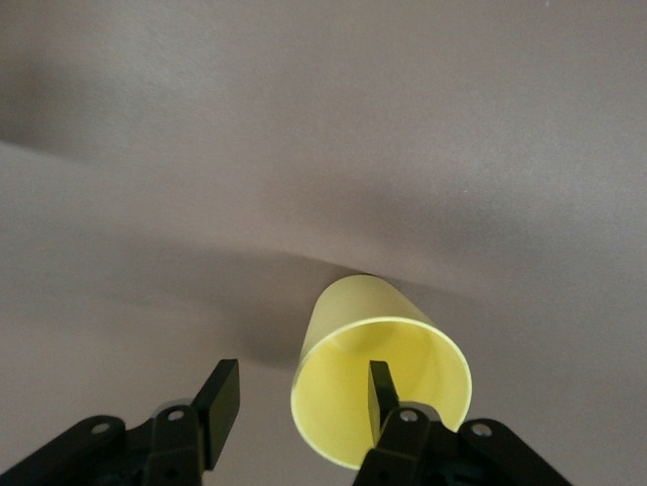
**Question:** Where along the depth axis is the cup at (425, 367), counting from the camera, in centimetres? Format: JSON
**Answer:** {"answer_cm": 20.2}

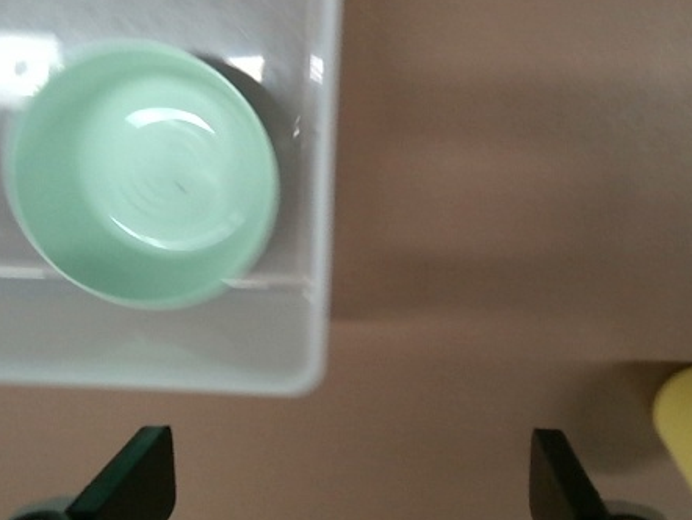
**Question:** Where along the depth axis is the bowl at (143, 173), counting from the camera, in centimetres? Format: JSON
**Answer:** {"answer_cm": 32.1}

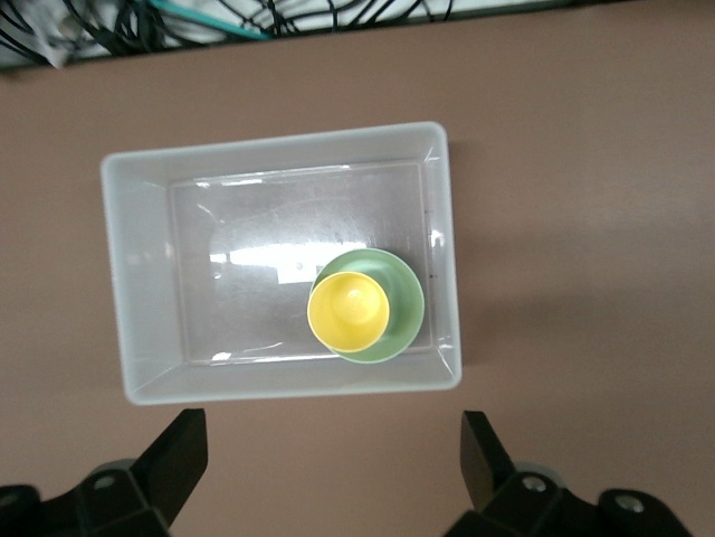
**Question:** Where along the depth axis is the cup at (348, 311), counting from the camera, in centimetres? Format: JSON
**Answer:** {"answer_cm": 42.3}

